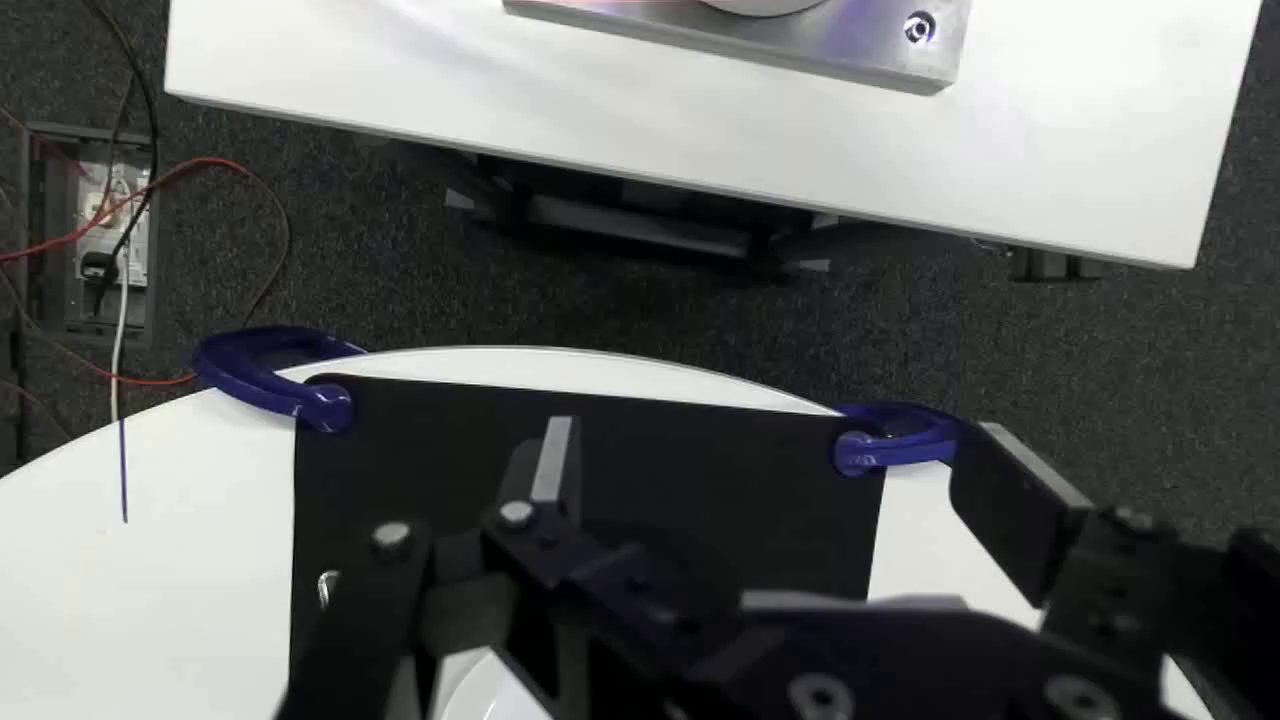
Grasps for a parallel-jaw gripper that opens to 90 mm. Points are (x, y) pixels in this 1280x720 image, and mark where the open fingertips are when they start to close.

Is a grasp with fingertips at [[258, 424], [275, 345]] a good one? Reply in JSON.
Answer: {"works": true}

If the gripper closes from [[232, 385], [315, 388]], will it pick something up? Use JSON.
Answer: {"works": false, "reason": "too_narrow"}

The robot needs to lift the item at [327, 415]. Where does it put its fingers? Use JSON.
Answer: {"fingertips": [[258, 415], [277, 354]]}

